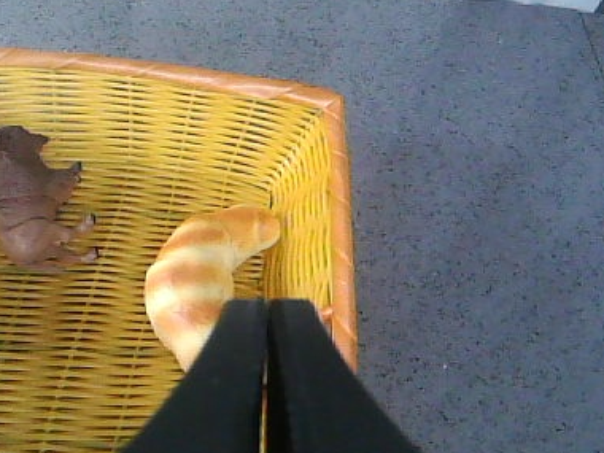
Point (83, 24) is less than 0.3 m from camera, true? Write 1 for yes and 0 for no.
0

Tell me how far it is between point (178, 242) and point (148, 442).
36.9 cm

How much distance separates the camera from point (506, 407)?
46.5 cm

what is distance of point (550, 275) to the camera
52.0 cm

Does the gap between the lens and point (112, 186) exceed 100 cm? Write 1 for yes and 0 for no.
0

